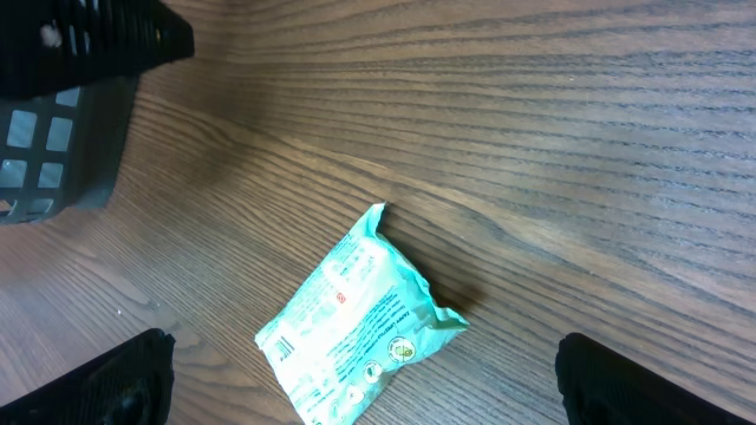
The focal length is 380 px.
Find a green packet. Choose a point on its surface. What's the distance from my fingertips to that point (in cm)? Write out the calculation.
Where the fingertips would meet: pixel (373, 351), depth ~ 9.5 cm
Green packet: pixel (360, 325), depth ~ 18.0 cm
Ahead = object depth - fingertip depth = 18.0 - 9.5 = 8.5 cm
Right of the fingertips ~ -0.6 cm
Down from the fingertips ~ 1.9 cm
Distance = sqrt(ahead**2 + right**2 + down**2) = sqrt(8.5**2 + (-0.6)**2 + 1.9**2) = 8.7 cm
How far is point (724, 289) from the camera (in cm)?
14.3
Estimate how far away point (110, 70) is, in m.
0.144
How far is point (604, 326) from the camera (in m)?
0.161
